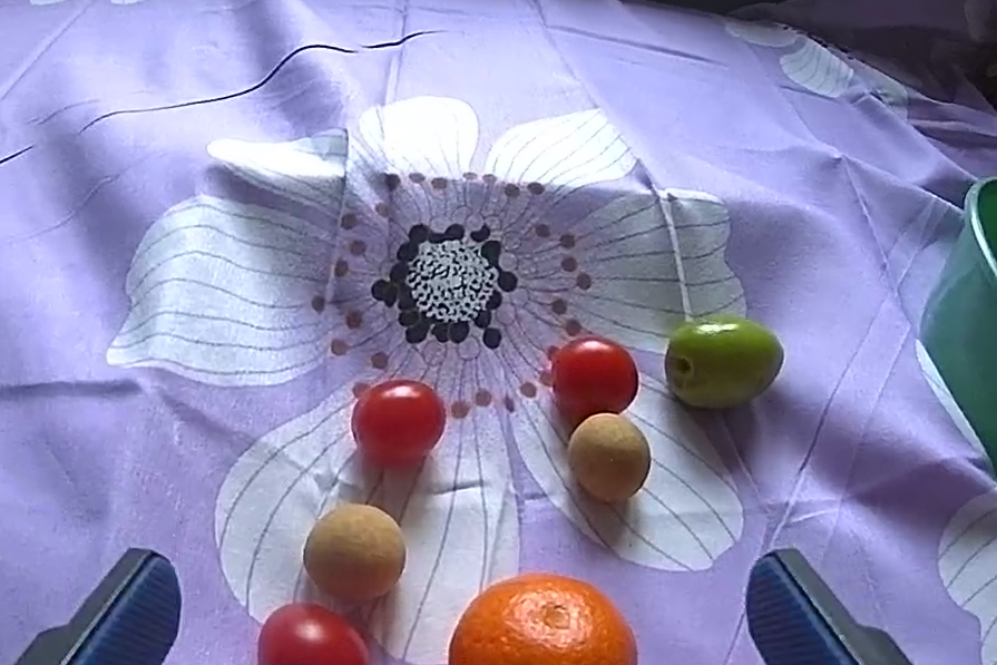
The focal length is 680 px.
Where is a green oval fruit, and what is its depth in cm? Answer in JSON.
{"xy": [723, 361], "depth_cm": 22.0}
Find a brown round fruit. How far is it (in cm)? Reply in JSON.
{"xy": [355, 550], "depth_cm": 16.8}
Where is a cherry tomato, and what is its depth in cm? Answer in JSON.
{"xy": [311, 654], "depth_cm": 14.4}
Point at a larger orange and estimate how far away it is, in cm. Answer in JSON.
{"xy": [543, 662], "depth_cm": 13.7}
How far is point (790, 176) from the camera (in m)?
0.34
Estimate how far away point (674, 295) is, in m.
0.25
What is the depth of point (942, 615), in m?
0.17
